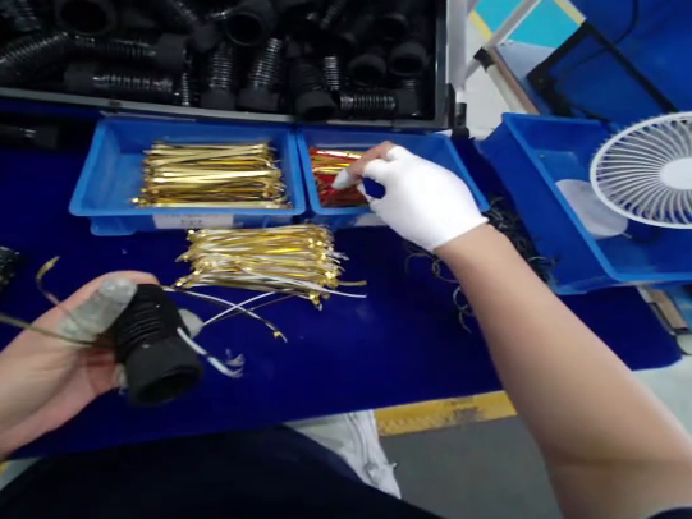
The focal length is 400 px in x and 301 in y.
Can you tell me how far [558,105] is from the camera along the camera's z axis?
65.0 centimetres

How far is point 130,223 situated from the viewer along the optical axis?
14.09 inches

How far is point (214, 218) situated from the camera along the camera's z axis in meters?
0.372

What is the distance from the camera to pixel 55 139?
1.213ft

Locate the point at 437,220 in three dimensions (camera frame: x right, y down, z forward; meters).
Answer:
(0.072, -0.042, 0.323)

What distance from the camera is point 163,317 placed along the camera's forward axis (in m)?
0.262

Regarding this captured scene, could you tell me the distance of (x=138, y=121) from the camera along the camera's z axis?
0.376 metres

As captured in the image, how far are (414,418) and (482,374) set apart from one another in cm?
103.9

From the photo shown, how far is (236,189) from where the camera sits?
15.38 inches

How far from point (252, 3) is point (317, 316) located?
389 millimetres

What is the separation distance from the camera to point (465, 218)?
334mm

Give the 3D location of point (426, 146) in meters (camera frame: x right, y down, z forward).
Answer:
(0.103, -0.188, 0.482)

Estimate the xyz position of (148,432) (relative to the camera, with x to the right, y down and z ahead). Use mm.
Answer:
(-149, 167, 340)

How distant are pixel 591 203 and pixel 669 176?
0.458 ft

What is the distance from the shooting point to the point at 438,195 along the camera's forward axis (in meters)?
0.324

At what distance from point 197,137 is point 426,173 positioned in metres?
0.259
